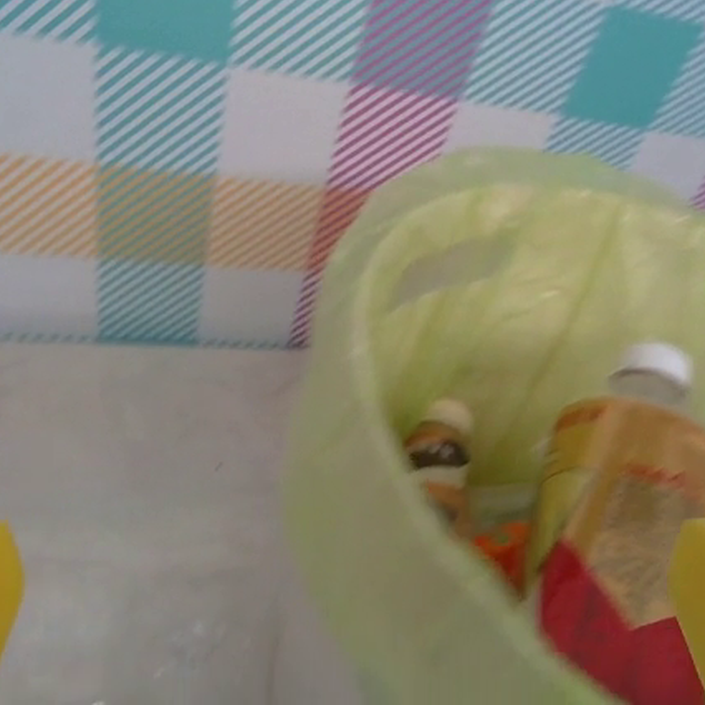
Input: I want to add a text label beside the cap seen at column 664, row 358 on its side facing the gripper. Should it go to the right or left of the cap seen at column 664, row 358?
Output: left
Input: Stitching this image onto the left end of a panorama, would the cap seen at column 664, row 358 sit nearer the stitch line than the far edge?
Output: yes
